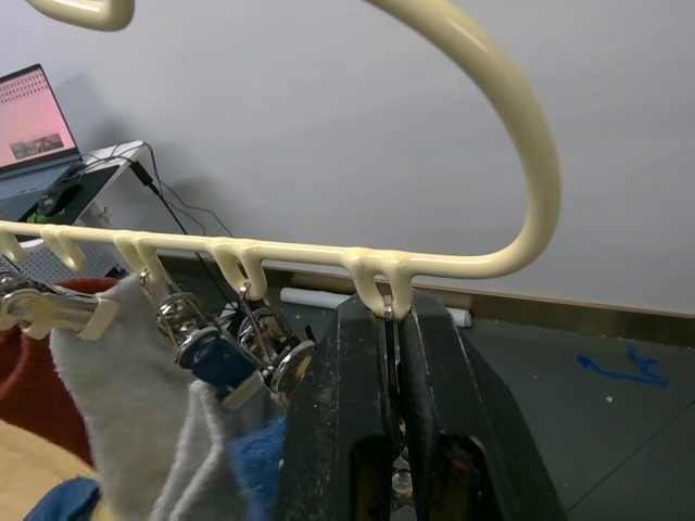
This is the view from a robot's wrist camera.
(1) What's the range from the camera to the spot at pixel (349, 364) (inches)?
Solution: 2.7 inches.
(2) Say the depth of the spot at pixel (335, 329). In inches, please.
Solution: 3.1 inches.
(3) In terms of distance to the camera, which is greater: the spot at pixel (93, 176) or the spot at pixel (498, 94)?
Solution: The spot at pixel (93, 176).
